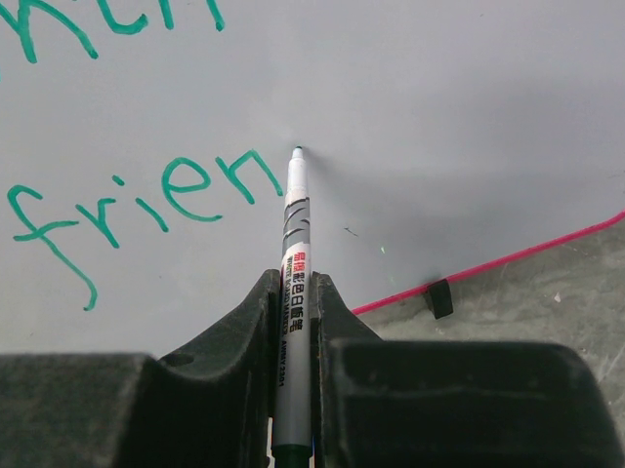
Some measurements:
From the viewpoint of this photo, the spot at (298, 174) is 17.3 centimeters away.
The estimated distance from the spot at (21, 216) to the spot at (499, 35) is 22.3 centimeters.
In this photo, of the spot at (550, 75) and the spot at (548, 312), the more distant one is the spot at (548, 312).
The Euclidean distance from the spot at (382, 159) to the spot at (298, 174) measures 5.2 centimeters.
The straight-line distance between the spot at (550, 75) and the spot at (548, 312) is 16.6 centimeters.
